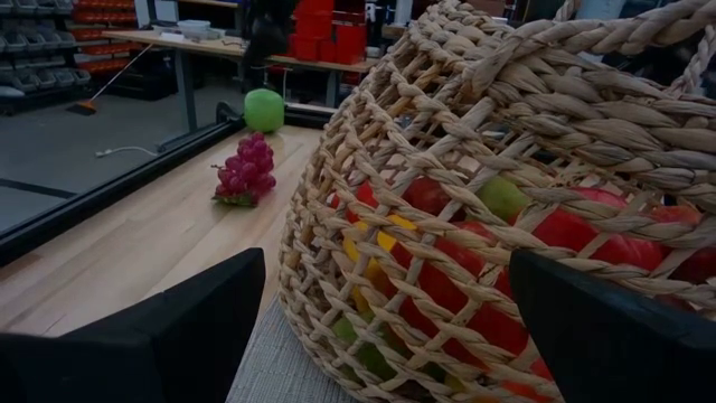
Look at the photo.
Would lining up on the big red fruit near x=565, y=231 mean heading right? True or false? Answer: True
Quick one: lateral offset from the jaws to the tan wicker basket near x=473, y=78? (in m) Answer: Right: 0.033 m
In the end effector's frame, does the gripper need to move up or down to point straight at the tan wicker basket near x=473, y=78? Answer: Up
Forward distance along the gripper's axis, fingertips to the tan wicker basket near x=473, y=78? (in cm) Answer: 5.1 cm
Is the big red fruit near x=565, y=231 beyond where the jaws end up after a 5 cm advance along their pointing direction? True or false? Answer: False
